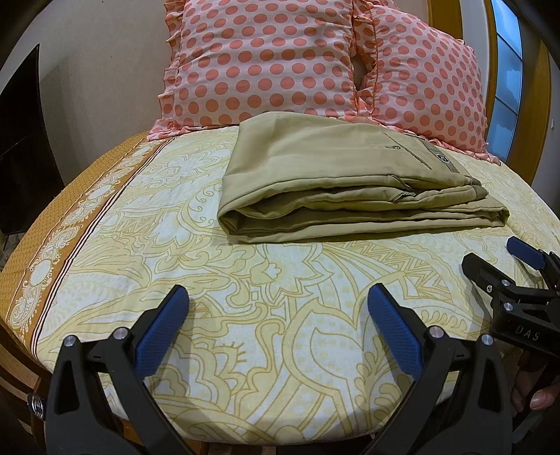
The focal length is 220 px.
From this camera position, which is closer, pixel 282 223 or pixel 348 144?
pixel 282 223

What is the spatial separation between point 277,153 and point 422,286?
0.20 meters

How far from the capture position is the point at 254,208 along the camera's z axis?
0.470 feet

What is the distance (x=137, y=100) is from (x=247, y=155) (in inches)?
22.13

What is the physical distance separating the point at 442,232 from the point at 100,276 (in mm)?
292

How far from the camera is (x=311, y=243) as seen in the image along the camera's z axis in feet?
0.49

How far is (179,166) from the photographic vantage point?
26.3 centimetres

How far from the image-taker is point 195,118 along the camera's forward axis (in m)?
0.40

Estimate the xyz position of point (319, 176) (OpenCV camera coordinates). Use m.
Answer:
(0.027, -0.035, 0.140)

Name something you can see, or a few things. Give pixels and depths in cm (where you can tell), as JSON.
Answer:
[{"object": "khaki pants", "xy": [336, 182], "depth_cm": 14.1}, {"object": "yellow patterned bedsheet", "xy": [245, 315], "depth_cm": 10.9}, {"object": "dark panel", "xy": [21, 140]}]

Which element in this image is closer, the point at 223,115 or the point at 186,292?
the point at 186,292

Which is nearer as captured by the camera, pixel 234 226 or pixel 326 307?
pixel 326 307

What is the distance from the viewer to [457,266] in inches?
4.94

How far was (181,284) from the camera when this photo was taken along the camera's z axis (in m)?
0.12

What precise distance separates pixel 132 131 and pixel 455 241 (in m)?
0.80

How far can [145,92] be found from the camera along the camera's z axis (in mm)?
450

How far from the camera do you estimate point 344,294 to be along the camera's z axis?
4.68 inches

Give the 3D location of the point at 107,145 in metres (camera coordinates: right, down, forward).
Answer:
(-0.601, -0.295, 0.528)
